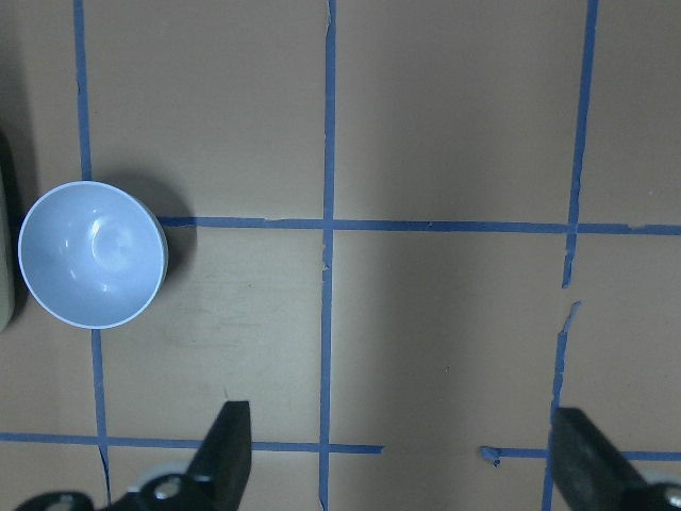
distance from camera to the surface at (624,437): 20.9 in
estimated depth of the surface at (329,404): 21.0 in
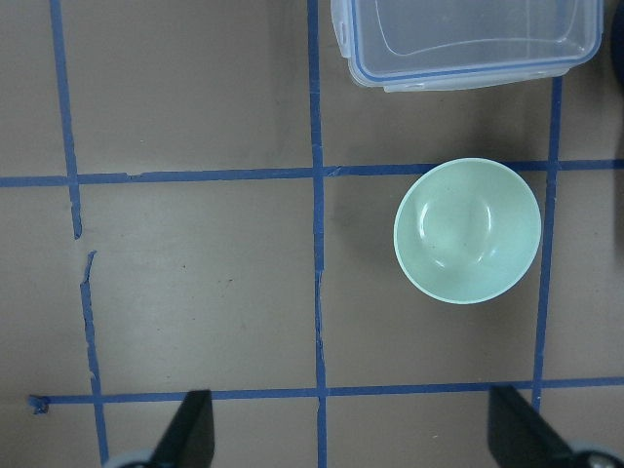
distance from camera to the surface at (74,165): 17.8 in
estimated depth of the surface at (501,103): 17.5 in
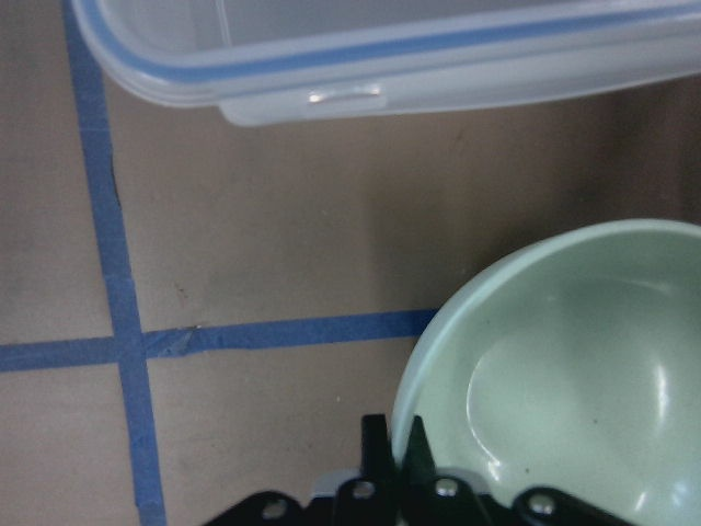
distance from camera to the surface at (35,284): 7.0 in
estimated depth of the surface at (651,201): 7.3 in
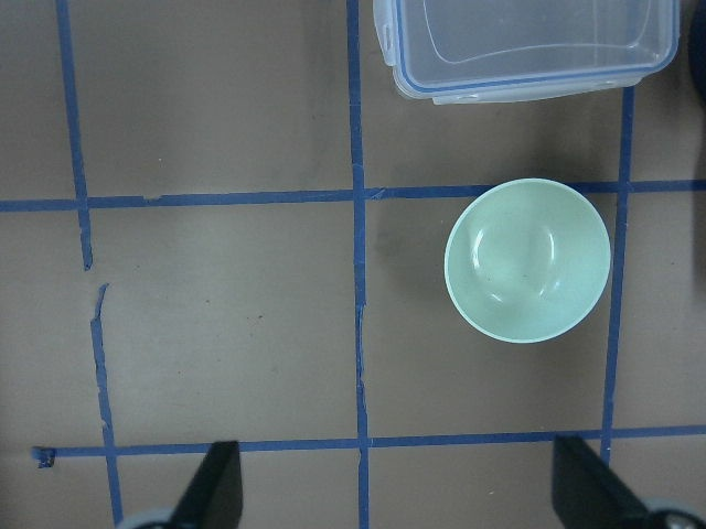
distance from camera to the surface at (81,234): 18.1 in
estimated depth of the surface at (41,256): 18.2 in
